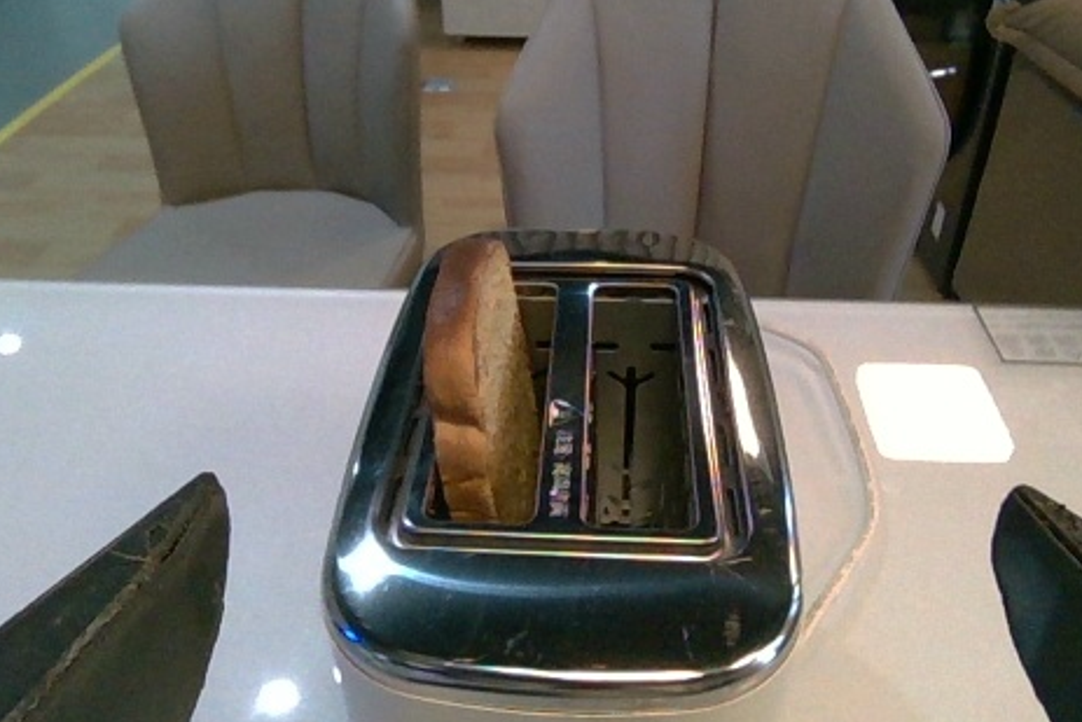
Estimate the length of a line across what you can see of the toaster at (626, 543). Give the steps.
Real size ≈ 14.8 cm
Opposite edges: (330, 543), (795, 543)
Size in the image = 795 - 330 = 465 px
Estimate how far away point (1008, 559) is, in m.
0.098
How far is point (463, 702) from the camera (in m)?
0.261
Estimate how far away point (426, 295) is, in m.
0.417
